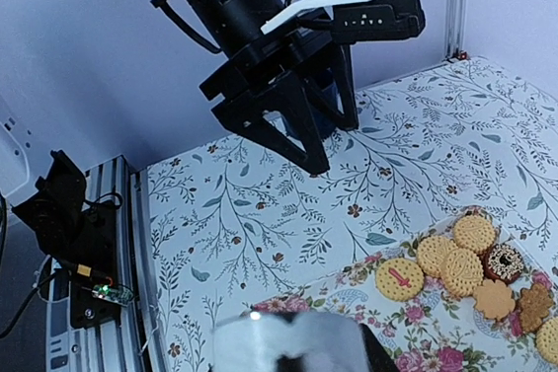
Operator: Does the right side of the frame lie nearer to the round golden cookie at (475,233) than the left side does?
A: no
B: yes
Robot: B
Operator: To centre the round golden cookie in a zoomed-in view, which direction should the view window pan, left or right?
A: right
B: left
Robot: A
